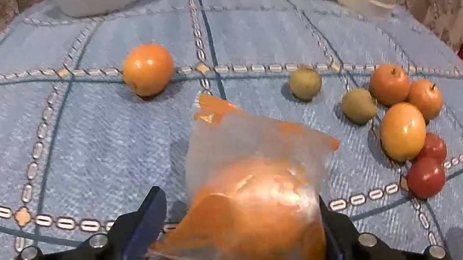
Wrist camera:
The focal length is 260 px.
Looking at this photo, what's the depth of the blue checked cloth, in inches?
I'd estimate 6 inches.
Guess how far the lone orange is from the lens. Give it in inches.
Roughly 7 inches from the viewpoint.
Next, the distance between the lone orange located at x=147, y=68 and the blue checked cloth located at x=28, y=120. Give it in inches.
Around 4 inches, point to point.
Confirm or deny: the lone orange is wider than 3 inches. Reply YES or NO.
NO.
